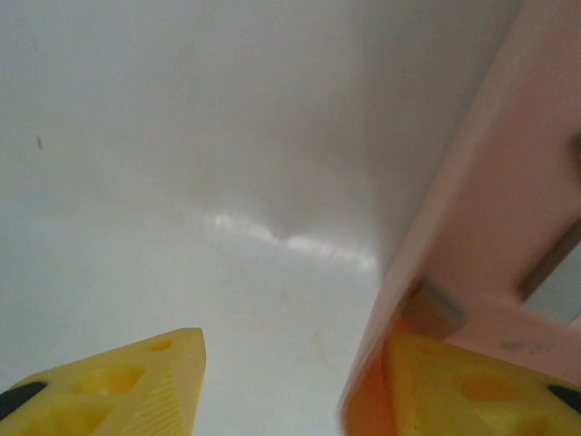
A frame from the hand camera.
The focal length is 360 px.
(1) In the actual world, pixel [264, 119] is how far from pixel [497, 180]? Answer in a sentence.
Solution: The vector from pixel [264, 119] to pixel [497, 180] has a length of 59 mm.
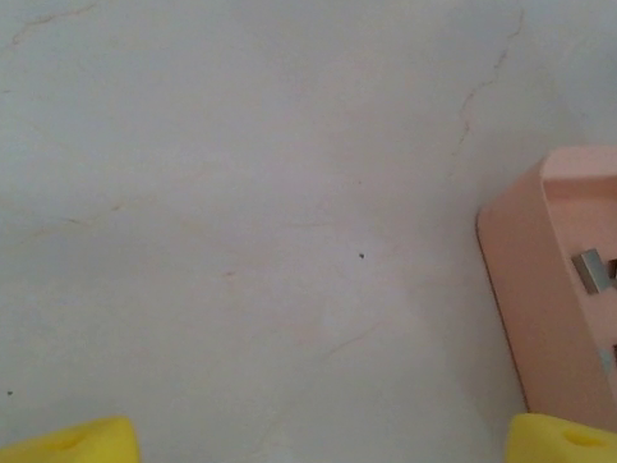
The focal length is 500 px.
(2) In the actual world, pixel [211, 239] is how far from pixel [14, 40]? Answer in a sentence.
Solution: The vector from pixel [211, 239] to pixel [14, 40] has a length of 92 mm.
